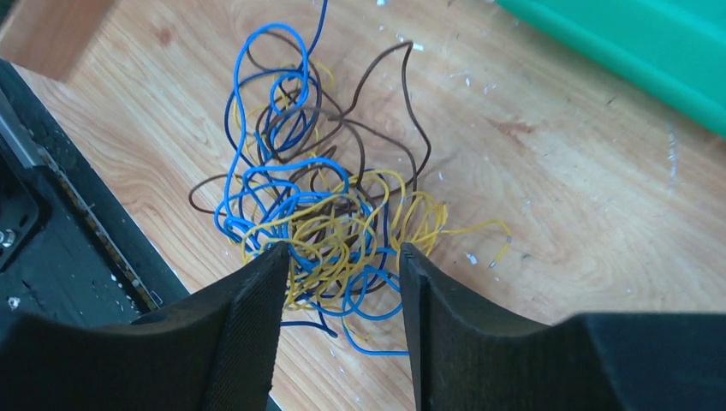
Which is closer to where the photo was taken from, pixel (362, 352) or pixel (434, 329)? Reply in plain English. -> Should be pixel (434, 329).
Pixel (292, 368) is how far from the camera? No need to be exact. Reply in plain English. -> Approximately 21 cm.
Give me the range from the camera to pixel (527, 251). No need to be exact. Reply in plain English. -> 18 cm.
What's the length of the vector from pixel (527, 251) to pixel (362, 352)? No need to be exact. Reply in plain English. -> About 10 cm apart.
